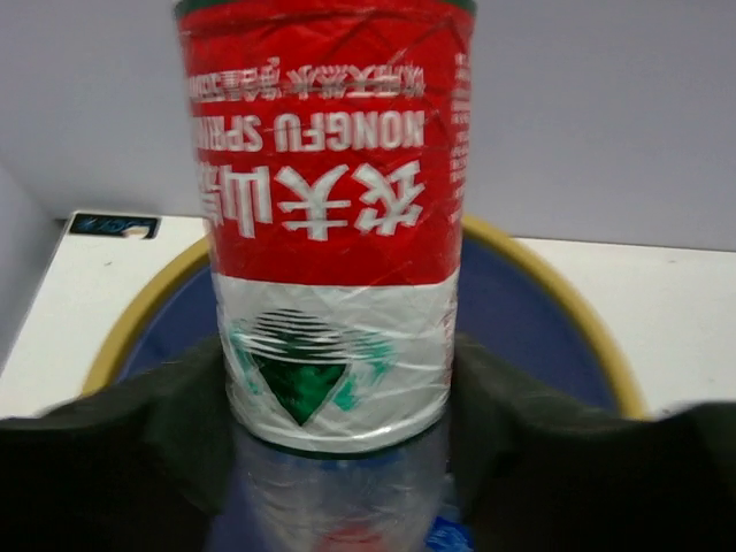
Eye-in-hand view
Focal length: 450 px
**Question:** Need depth of the point at 292,309 from the camera. In cm, please. Tell me briefly.
**Answer:** About 9.0 cm from the camera.

**Question:** What's the z-distance of the point at 353,411 from the camera? In cm, please. Tell me briefly.
**Answer:** I'd say 9.7 cm.

**Question:** What's the z-distance of the point at 421,389 from the camera? In cm, please. Tell me briefly.
**Answer:** Roughly 10.3 cm from the viewpoint.

